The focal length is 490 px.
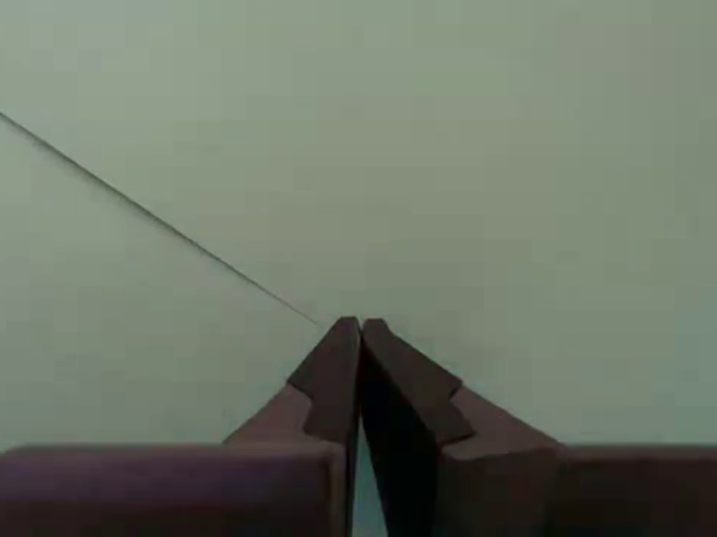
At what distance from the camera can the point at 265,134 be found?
0.345 feet

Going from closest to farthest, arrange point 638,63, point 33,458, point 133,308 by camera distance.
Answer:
point 33,458, point 133,308, point 638,63

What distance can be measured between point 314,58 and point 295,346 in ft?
0.216

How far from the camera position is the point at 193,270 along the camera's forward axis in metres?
0.096

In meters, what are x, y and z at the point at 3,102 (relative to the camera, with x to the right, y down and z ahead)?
(-0.079, -0.037, 0.101)

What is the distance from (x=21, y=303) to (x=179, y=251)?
0.109 ft

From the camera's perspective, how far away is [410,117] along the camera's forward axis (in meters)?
0.109

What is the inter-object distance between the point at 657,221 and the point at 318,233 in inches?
2.78

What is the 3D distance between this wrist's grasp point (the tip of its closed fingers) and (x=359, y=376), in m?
0.024

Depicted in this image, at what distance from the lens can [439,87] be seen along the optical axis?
0.367 feet

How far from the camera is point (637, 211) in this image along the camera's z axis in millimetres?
107

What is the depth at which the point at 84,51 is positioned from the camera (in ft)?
0.347

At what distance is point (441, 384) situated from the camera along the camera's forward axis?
0.076 meters

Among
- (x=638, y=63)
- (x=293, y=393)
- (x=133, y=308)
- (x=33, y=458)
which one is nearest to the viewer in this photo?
(x=33, y=458)

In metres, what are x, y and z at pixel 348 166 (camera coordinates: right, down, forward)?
(-0.002, -0.022, 0.105)

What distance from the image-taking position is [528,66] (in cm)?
11.5

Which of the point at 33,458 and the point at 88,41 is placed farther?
the point at 88,41

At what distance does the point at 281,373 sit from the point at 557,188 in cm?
6.9

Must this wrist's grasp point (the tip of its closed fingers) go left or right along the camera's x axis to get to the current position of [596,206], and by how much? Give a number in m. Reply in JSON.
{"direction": "right", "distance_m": 0.049}

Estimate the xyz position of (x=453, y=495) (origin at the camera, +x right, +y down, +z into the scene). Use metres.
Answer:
(0.011, 0.026, 0.056)

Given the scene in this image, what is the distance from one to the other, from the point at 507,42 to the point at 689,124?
0.144 feet

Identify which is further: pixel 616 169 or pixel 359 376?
pixel 616 169

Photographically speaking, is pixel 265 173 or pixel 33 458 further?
pixel 265 173

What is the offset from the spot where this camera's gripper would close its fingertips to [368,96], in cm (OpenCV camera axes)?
(0.2, -5.8, 0.0)

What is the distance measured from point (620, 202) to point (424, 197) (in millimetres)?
41

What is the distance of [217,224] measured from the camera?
3.87 inches
